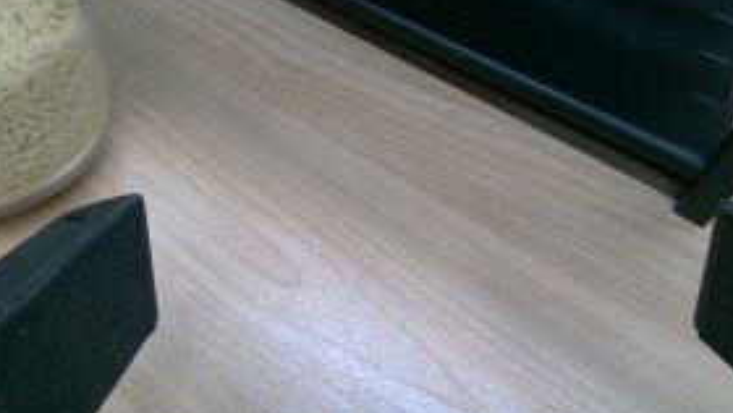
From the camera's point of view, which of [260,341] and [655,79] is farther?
[655,79]

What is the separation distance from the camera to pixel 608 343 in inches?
7.05

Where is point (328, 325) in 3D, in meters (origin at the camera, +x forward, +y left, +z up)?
(0.170, 0.011, -0.035)

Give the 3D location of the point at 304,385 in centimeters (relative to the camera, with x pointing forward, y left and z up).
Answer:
(15.8, 1.7, -4.9)

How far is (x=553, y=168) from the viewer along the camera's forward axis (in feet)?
0.746

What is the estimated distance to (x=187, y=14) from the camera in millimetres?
258

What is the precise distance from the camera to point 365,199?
0.203 meters

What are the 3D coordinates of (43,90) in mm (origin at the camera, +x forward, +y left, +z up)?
(164, 94, 34)

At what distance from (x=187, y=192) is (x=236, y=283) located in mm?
41

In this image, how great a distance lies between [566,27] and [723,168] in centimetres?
10.5

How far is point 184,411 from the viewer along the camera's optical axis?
0.490 ft

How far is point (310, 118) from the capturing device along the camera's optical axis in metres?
0.225

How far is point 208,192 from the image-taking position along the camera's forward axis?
0.196m

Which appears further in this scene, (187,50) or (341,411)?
(187,50)

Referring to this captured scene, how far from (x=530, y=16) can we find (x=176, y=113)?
0.561 feet

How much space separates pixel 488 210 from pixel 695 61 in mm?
148

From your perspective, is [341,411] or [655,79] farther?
[655,79]

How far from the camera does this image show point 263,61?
0.800 ft

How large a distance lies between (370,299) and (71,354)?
4.42 inches

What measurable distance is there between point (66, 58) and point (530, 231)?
16.1cm

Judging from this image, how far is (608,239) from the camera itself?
0.207 m
